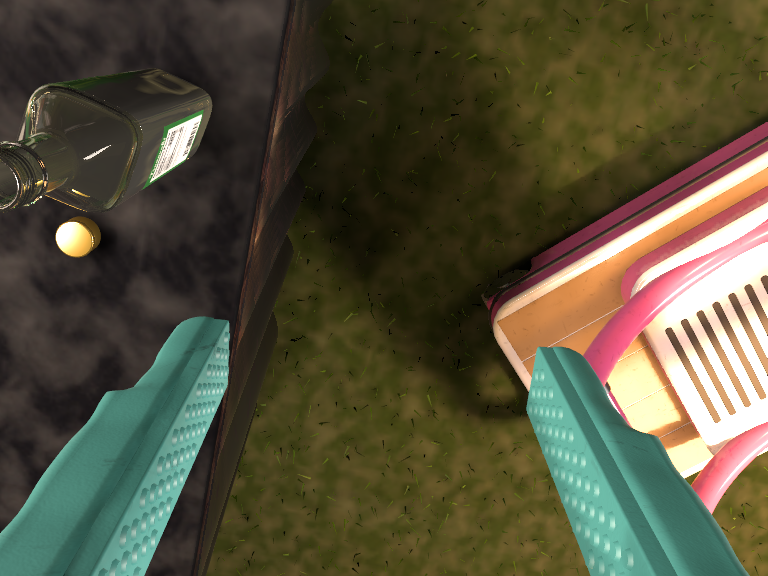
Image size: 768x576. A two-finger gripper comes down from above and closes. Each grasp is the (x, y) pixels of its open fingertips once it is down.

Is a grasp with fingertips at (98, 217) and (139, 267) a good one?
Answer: No

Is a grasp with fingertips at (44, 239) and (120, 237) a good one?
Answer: Yes

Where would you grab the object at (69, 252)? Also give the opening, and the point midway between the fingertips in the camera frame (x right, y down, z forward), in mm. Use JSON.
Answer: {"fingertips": [[61, 208], [102, 259]], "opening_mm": 53, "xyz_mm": [-256, -46, 612]}

